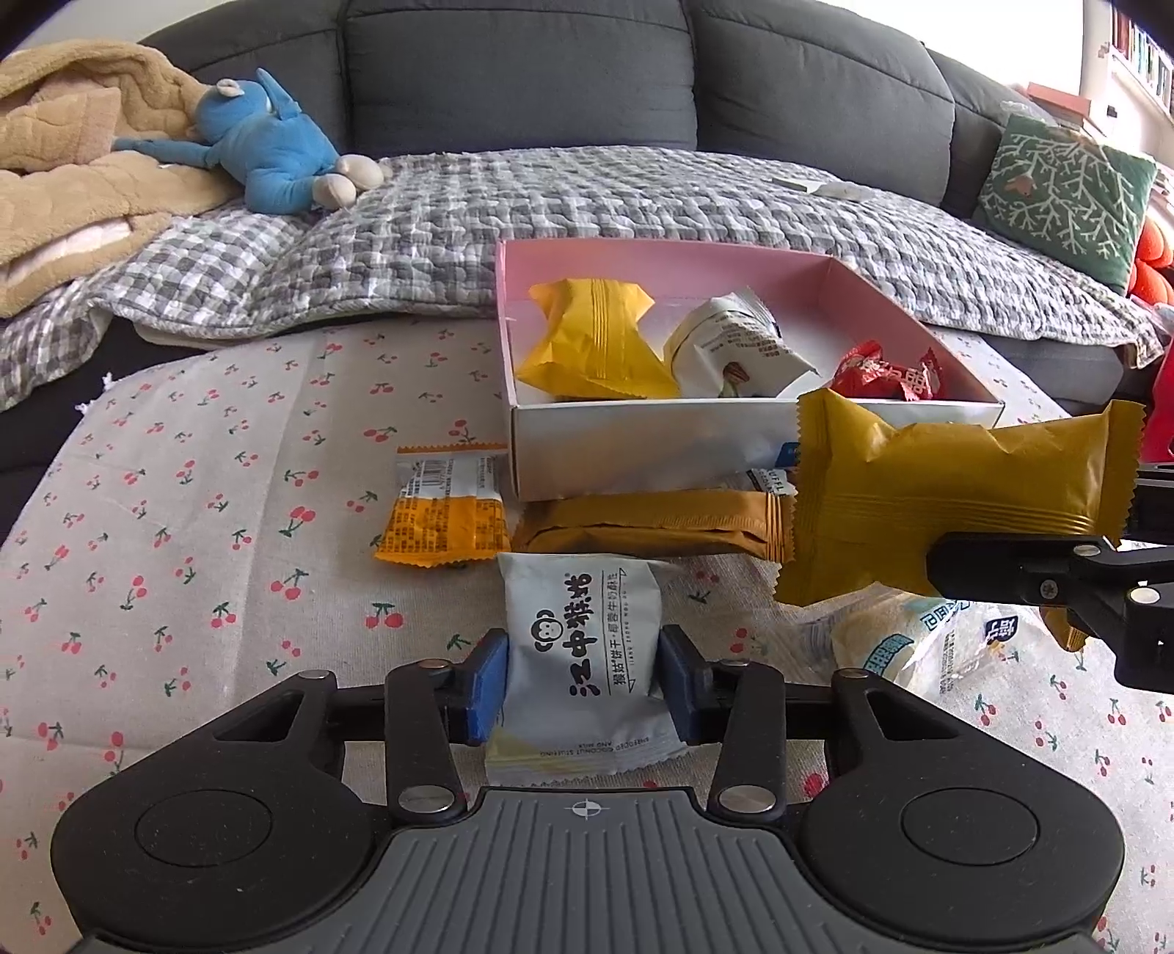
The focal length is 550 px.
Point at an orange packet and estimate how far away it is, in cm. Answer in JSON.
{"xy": [445, 522], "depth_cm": 20.3}
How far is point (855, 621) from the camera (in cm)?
15.5
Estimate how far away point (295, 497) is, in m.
0.221
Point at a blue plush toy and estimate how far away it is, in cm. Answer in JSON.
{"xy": [272, 158], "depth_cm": 46.8}
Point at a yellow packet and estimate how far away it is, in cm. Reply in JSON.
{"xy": [588, 346], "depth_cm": 23.5}
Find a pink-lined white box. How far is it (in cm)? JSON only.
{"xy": [734, 441], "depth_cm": 21.1}
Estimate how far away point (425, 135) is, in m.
0.648
